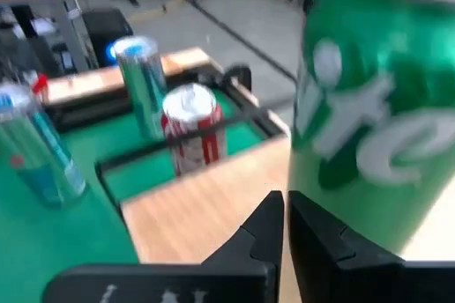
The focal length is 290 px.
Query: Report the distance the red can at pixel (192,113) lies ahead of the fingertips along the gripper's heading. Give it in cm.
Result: 18.2cm.
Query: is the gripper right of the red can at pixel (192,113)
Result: Yes.
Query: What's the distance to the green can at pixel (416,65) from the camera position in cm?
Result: 6.8cm.
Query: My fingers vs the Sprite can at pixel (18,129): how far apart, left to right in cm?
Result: 24.4cm left.
